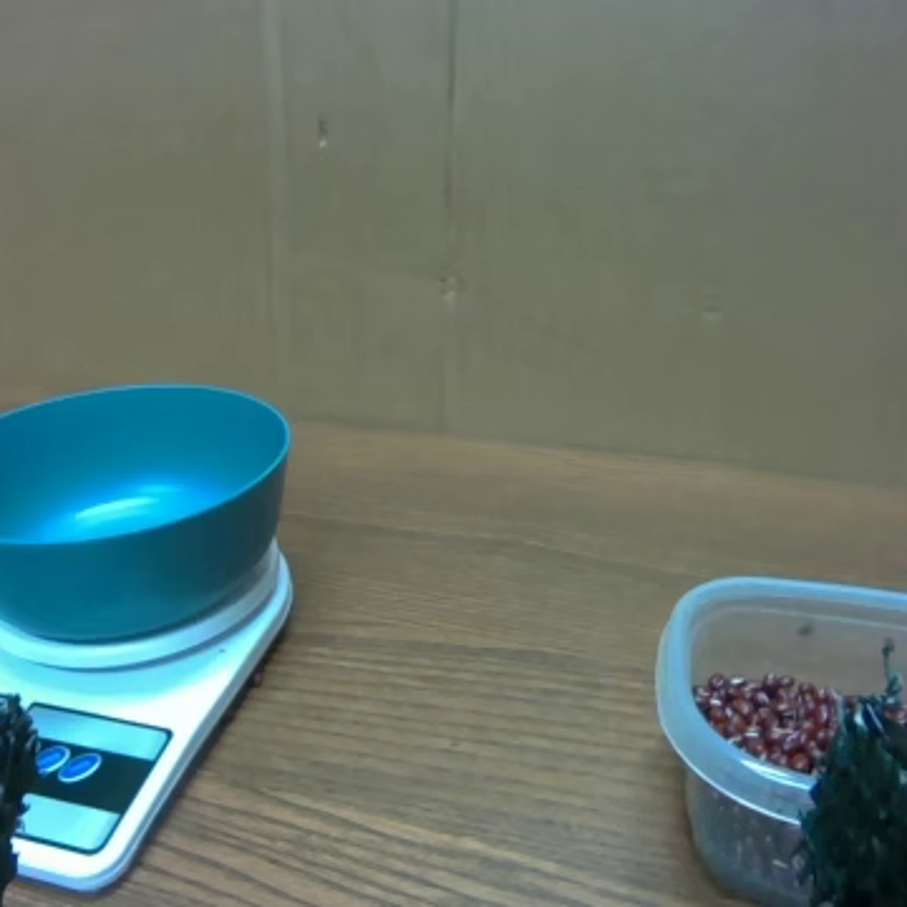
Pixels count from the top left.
finger-to-bowl located at (99,502) gap (mm):
398
fingertip distance (the white scale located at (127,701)) (mm):
288
